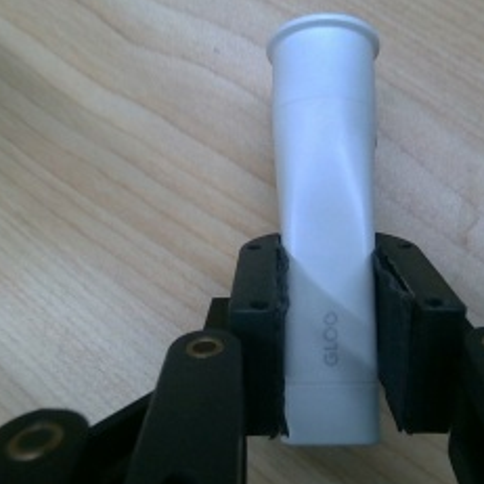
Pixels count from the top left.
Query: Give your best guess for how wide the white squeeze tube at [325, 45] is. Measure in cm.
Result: Close to 1.7 centimeters.
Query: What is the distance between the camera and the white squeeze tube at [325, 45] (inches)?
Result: The white squeeze tube at [325, 45] sits about 4.0 inches away.
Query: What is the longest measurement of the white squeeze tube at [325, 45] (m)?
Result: 0.086 meters end to end.
